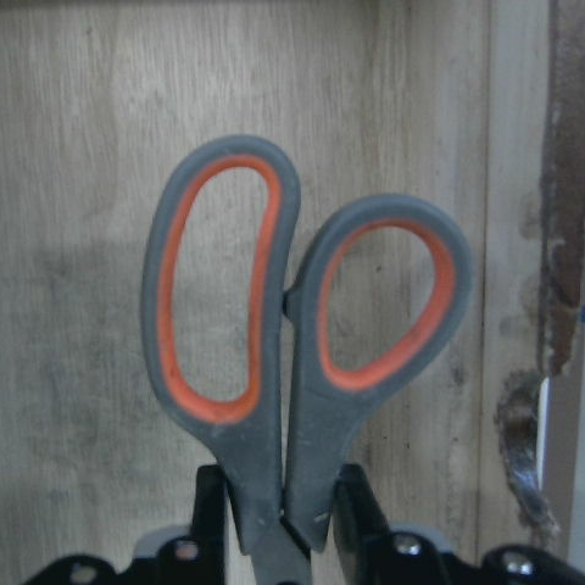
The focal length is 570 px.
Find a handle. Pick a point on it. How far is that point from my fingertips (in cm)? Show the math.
Where the fingertips would meet: pixel (279, 498), depth ~ 16.0 cm
Handle: pixel (239, 429), depth ~ 13.8 cm
Ahead = object depth - fingertip depth = 13.8 - 16.0 = -2.2 cm
Right of the fingertips ~ -1.2 cm
Down from the fingertips ~ -2.5 cm
Distance = sqrt(ahead**2 + right**2 + down**2) = sqrt((-2.2)**2 + (-1.2)**2 + (-2.5)**2) = 3.5 cm
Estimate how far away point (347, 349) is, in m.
0.207
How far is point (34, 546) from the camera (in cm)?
21.5
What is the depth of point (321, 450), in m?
0.139
